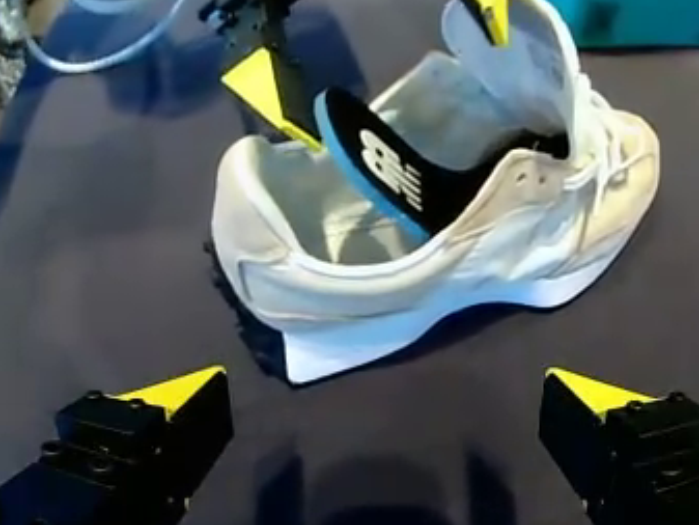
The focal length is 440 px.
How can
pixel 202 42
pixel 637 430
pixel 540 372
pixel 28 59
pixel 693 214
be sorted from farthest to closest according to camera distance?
pixel 28 59 → pixel 202 42 → pixel 693 214 → pixel 540 372 → pixel 637 430

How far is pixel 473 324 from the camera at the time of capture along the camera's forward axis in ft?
0.787

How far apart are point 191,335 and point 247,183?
130mm

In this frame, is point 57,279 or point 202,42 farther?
point 202,42

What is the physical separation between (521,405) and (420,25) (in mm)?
373

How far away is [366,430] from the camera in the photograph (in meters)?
0.215

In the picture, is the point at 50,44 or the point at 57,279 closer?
the point at 57,279

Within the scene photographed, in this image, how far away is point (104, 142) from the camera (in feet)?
1.106

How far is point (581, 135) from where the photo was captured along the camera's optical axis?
172 millimetres

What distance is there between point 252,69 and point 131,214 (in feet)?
0.640

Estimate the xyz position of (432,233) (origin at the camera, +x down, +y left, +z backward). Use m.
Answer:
(-0.011, -0.031, -0.163)

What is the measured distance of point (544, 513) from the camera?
18.2 centimetres

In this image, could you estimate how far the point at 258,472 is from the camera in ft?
0.674

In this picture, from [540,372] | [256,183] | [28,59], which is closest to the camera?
[256,183]

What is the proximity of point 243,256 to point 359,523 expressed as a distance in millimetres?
142

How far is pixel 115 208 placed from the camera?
29.7 centimetres

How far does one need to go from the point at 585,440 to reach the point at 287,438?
16.4cm

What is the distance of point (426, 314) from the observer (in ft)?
0.673

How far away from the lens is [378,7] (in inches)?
16.71

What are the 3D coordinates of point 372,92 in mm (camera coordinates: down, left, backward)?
(-142, -18, -345)

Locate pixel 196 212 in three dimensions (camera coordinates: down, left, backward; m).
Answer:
(-0.033, 0.108, -0.291)

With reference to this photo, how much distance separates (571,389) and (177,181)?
29.5 centimetres
